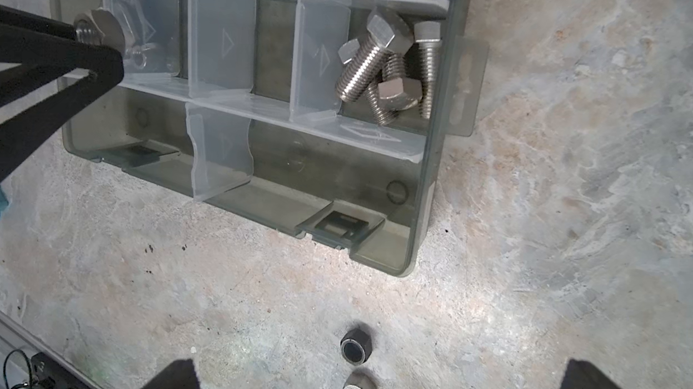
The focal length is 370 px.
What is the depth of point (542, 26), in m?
0.196
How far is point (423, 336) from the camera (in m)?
0.262
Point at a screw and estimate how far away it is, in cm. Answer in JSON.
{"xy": [390, 38], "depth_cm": 18.4}
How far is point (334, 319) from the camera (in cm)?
29.2
